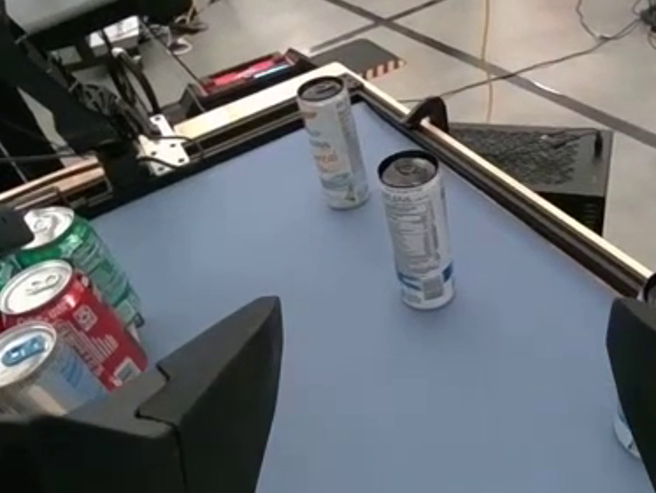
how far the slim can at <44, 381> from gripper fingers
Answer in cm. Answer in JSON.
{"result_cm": 34.5}

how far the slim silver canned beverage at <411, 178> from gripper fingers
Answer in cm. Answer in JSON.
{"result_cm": 38.2}

